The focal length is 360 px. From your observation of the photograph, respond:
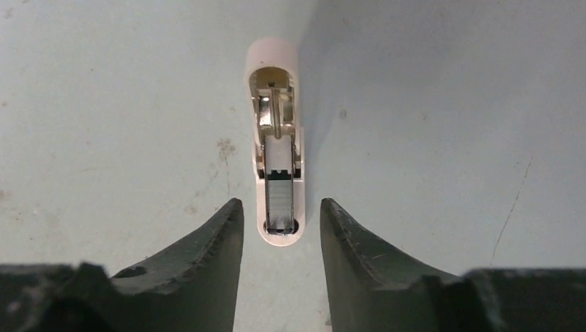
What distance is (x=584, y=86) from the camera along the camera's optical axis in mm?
205

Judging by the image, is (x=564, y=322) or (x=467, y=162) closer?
(x=564, y=322)

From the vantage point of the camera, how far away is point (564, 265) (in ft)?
0.675

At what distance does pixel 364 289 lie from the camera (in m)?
0.067

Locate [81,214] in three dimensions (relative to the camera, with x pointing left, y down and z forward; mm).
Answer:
(127, 29, 208)

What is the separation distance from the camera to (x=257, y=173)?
0.647ft

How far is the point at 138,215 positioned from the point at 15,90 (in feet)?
0.352

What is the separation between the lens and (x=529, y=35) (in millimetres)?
205

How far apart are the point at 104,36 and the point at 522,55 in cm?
24.4

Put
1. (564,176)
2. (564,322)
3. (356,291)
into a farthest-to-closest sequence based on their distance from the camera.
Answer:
(564,176) → (356,291) → (564,322)

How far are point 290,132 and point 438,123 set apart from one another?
0.088 m

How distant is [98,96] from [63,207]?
7.0 centimetres

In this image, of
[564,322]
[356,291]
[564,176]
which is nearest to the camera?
[564,322]

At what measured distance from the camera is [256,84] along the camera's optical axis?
14.7cm

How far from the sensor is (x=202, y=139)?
0.207 metres

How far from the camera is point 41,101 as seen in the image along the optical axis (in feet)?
0.680

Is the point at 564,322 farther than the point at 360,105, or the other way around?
the point at 360,105

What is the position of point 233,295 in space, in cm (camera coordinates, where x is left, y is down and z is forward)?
(2.0, 4.3, 11.7)

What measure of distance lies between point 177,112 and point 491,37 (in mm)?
187

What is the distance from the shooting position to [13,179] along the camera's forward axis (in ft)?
0.681

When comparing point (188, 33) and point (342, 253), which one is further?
point (188, 33)

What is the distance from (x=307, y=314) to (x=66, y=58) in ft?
0.685

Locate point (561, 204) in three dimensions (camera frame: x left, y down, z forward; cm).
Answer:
(-15.3, 2.2, 20.5)
